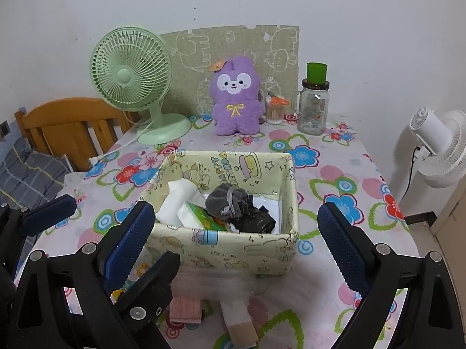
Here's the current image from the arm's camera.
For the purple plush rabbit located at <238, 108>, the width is twelve centimetres.
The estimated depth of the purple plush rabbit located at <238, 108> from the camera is fifty-four centimetres.
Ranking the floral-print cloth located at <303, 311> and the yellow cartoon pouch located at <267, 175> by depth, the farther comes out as the yellow cartoon pouch.
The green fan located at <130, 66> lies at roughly forty-one centimetres from the camera.
